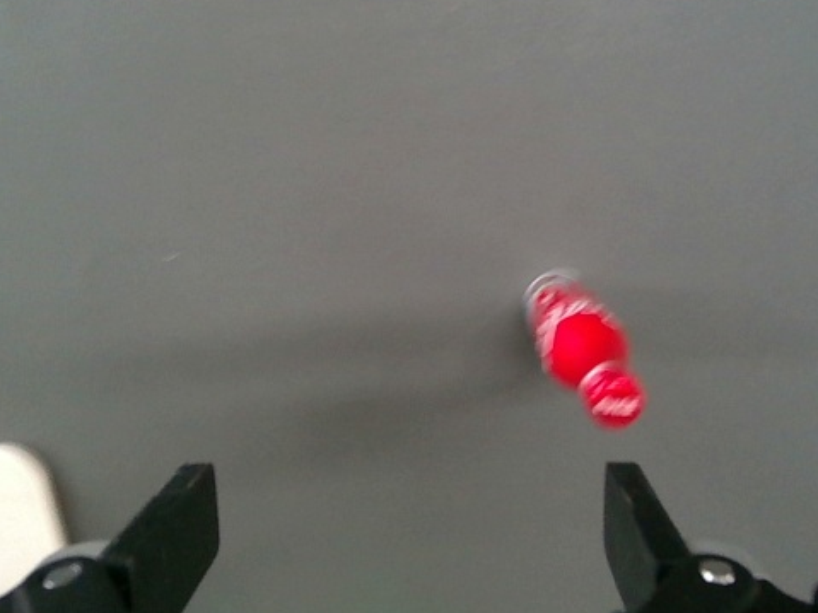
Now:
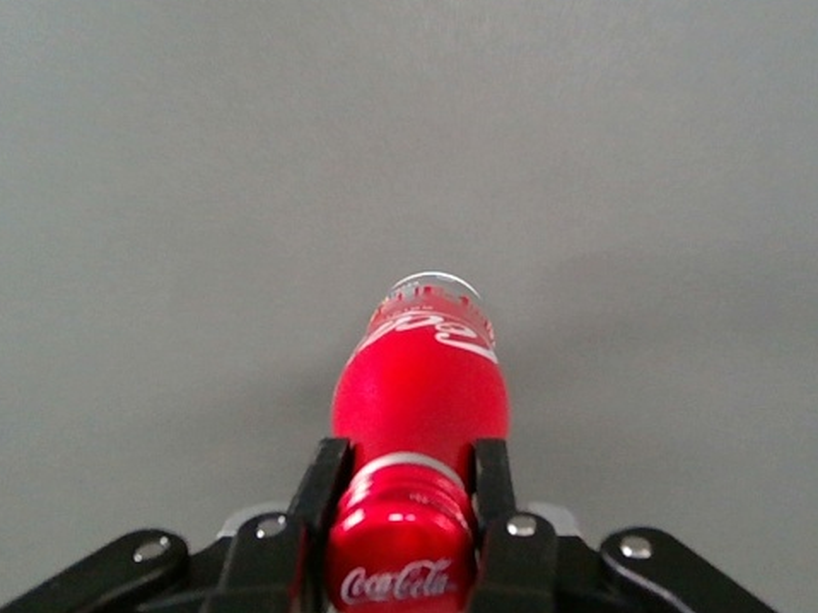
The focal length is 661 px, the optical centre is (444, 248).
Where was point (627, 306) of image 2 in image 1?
[665, 292]
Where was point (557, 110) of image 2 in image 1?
[641, 153]
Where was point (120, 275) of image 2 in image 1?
[317, 225]
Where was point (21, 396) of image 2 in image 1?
[229, 302]
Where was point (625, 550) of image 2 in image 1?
on the gripper
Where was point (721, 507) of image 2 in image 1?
[704, 436]
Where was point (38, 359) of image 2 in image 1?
[246, 277]
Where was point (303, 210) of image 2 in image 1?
[456, 197]
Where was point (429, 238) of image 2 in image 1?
[540, 228]
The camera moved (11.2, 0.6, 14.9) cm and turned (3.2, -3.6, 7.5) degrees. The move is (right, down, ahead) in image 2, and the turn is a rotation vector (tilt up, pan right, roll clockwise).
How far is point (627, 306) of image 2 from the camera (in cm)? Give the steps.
Match in image 1: (665, 292)
Lens distortion: small
With the camera's turn undone = (665, 292) rotated by (-3.2, 3.6, -7.5) degrees = (720, 298)
Disparity in x = 720 − 627 = 93 px
Pixels from centre = 720 − 444 = 276 px
Depth = (focal length × move right − pixels from centre × move ahead) ÷ disparity = (661 × 11.2 − 276 × 14.9) ÷ 93 = (7403.2 − 4112.4) ÷ 93 = 3290.8 ÷ 93 = 35.4 cm
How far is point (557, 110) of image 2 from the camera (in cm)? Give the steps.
Match in image 1: (641, 153)
Lens distortion: small
With the camera's turn undone = (641, 153) rotated by (-3.2, 3.6, -7.5) degrees = (673, 161)
Disparity in x = 673 − 557 = 116 px
Pixels from centre = 673 − 444 = 229 px
Depth = (focal length × move right − pixels from centre × move ahead) ÷ disparity = (661 × 11.2 − 229 × 14.9) ÷ 116 = (7403.2 − 3412.1) ÷ 116 = 3991.1 ÷ 116 = 34.4 cm
